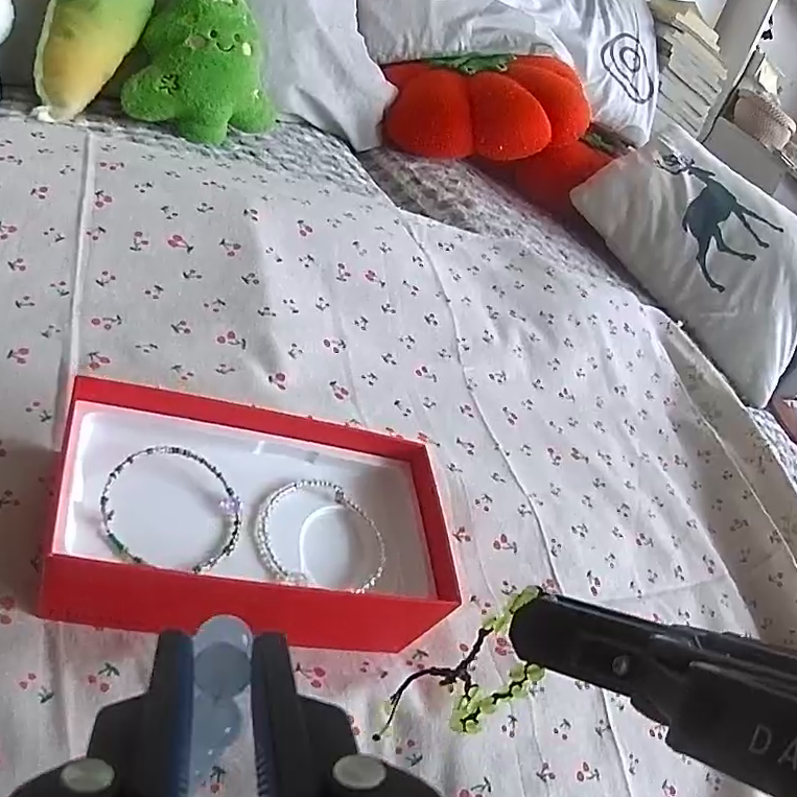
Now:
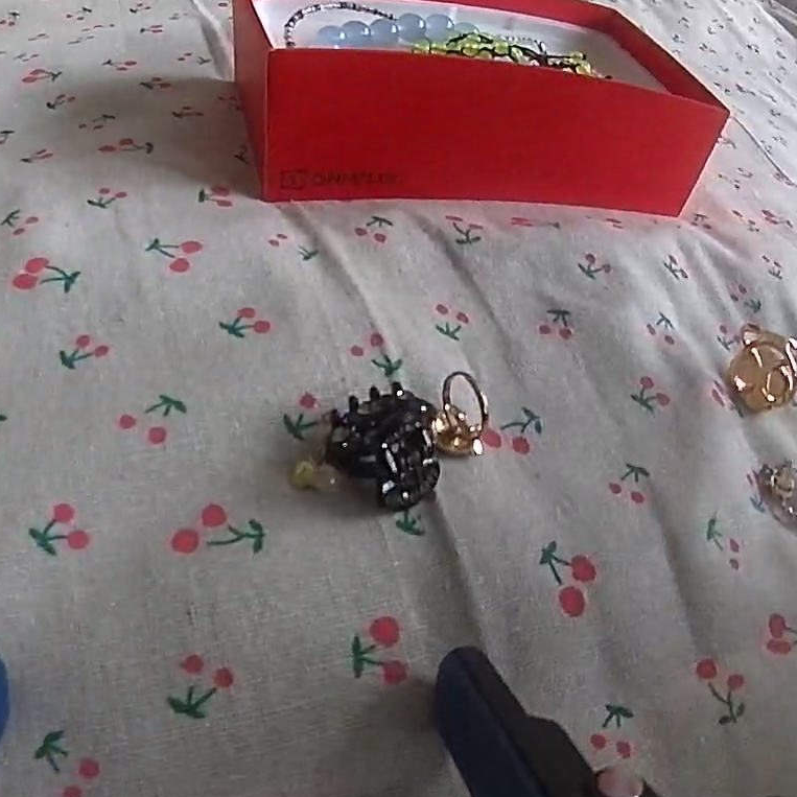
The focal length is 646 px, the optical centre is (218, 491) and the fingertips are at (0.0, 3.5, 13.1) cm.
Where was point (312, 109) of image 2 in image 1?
[77, 590]
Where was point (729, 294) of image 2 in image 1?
[395, 748]
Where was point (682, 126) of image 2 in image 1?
[405, 615]
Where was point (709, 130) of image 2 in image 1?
[433, 615]
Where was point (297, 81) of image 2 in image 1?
[65, 575]
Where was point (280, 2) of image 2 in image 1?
[105, 434]
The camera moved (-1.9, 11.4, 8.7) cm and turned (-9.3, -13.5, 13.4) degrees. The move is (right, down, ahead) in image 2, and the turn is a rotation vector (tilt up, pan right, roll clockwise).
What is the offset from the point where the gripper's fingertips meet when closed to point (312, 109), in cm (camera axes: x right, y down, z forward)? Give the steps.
Same point in image 1: (77, 590)
Lens distortion: too large to triangulate
Depth: about 16.2 cm
Right of the camera: about 2.7 cm
Down from the camera: about -11.1 cm
From the fingertips = (right, down, depth) - fingertips = (2.7, -11.1, 16.2) - (0.0, 3.5, 13.1) = (2.7, -14.6, 3.1) cm
Would closing now pinch that exact spot? no
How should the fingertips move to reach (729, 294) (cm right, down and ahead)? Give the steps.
Same point in image 1: (395, 748)
Lens distortion: too large to triangulate
Depth: about 16.4 cm
Right of the camera: about 17.8 cm
Down from the camera: about -6.9 cm
From the fingertips = (right, down, depth) - fingertips = (17.8, -6.9, 16.4) - (0.0, 3.5, 13.1) = (17.8, -10.4, 3.3) cm
Would closing now pinch that exact spot? no
